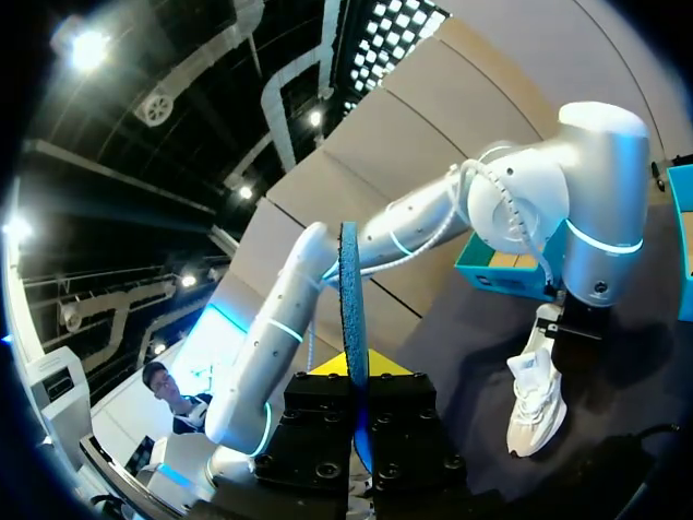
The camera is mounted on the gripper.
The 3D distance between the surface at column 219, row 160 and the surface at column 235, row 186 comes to 1122 mm.
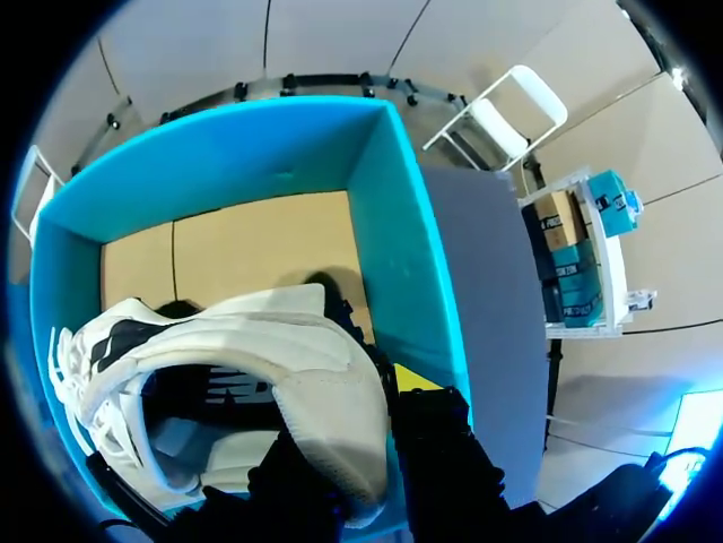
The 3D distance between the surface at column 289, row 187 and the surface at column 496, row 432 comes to 446 mm.
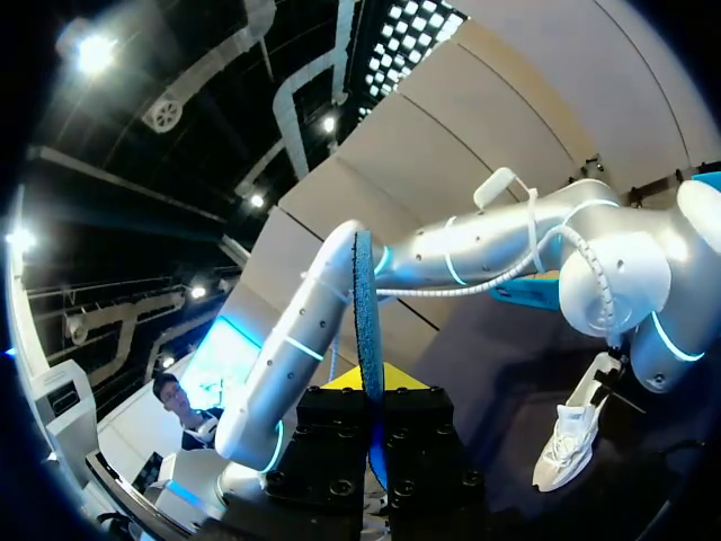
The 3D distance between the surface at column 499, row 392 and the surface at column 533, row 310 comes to 272 mm.
